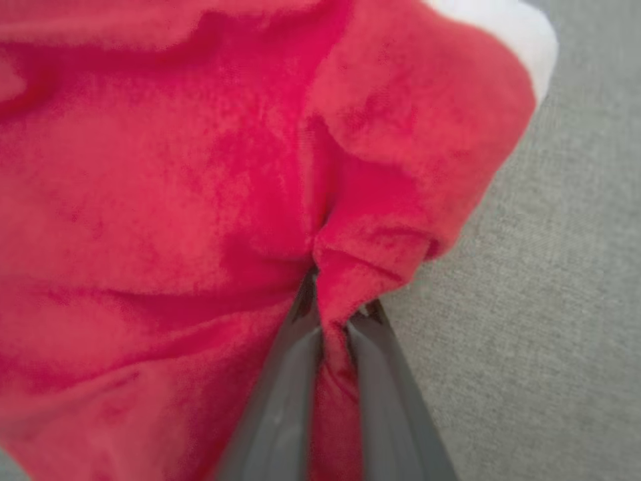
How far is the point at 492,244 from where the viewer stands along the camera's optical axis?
0.342 ft

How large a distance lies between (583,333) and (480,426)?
4.4 cm

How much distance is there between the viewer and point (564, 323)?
95mm

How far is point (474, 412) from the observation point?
0.093m

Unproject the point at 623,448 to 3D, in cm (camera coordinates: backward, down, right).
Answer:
(-8.4, 6.3, 9.2)

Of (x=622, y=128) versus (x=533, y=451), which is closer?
(x=533, y=451)

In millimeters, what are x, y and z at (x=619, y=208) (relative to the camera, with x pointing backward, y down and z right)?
(-102, -11, 101)

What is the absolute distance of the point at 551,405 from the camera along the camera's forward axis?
9.0 cm

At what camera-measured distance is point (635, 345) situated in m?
0.090

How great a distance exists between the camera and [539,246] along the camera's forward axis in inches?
4.01

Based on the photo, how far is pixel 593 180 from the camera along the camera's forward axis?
0.106 metres

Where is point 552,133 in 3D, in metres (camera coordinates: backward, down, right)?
(-0.112, -0.038, 0.083)

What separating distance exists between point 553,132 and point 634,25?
0.069m

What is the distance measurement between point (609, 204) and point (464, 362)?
74 mm

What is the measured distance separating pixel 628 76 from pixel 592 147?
38mm

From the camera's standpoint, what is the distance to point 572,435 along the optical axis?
0.286ft

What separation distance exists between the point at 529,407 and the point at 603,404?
0.023 m

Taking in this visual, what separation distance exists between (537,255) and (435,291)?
36mm

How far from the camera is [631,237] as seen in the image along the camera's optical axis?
0.099 metres

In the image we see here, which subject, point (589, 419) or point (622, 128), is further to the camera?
point (622, 128)
